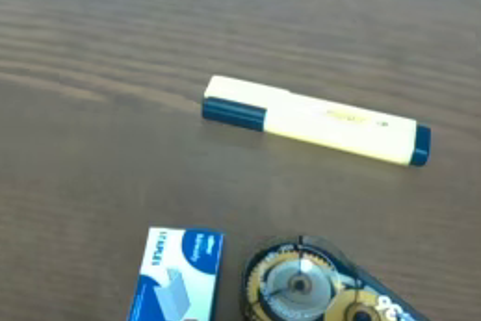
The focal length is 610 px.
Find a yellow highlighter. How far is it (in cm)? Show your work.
Position in the image: (244, 104)
Edge pixels: (204, 95), (430, 147)
Apparent span = √((430 − 204)² + (147 − 95)²) = 232 px
Real span ≈ 11.6 cm
Depth = focal length × real span ÷ apparent span = 610 × 11.6 ÷ 232 = 30.5 cm
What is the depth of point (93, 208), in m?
0.274
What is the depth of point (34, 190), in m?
0.279
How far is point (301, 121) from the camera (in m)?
0.306
